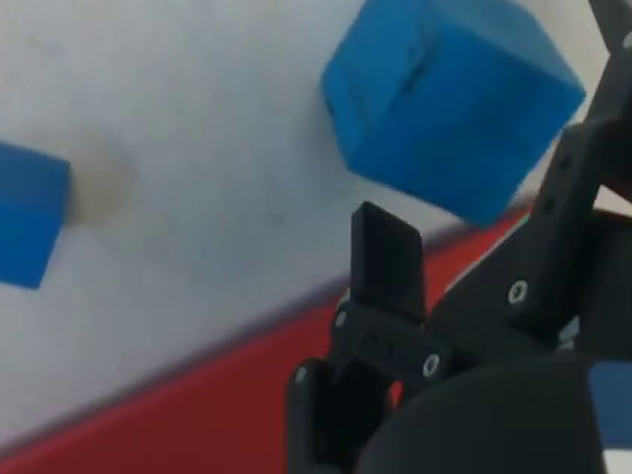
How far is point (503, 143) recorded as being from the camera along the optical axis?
0.240 metres

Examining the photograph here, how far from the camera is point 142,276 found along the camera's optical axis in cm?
31.8

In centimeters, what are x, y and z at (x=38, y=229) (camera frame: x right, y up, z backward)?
(-7.9, 0.2, -26.7)

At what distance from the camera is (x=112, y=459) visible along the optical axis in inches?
14.55

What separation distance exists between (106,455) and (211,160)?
142 mm

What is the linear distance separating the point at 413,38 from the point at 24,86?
0.381 ft

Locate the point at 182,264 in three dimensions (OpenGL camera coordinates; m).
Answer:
(-0.046, -0.009, -0.316)

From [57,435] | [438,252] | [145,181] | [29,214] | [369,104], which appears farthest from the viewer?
[57,435]

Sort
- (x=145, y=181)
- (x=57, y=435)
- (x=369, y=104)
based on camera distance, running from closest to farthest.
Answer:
1. (x=369, y=104)
2. (x=145, y=181)
3. (x=57, y=435)

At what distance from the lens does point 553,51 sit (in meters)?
0.247

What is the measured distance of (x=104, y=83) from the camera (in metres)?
0.271

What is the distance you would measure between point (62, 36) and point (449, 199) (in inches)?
4.61

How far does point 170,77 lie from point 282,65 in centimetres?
3.3

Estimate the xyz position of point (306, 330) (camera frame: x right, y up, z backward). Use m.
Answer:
(-0.004, -0.034, -0.334)

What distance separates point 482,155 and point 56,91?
12.5 cm

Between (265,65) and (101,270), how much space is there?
9.4 centimetres

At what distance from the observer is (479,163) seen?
24.3 centimetres

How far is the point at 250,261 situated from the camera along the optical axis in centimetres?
32.0

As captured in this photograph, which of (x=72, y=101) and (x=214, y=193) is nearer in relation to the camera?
(x=72, y=101)

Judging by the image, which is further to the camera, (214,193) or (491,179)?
(214,193)

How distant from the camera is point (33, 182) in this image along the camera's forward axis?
0.272m

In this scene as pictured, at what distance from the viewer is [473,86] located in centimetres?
22.8

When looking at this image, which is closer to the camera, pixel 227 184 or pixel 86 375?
pixel 227 184
